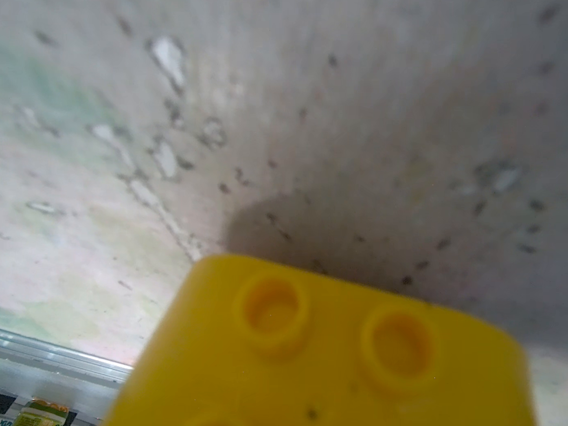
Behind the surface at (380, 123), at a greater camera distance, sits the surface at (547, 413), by 5.1 cm.
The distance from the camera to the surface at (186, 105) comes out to 4.2 cm.
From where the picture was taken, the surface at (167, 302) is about 9.1 cm away.
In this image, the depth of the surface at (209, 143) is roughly 4.5 cm.
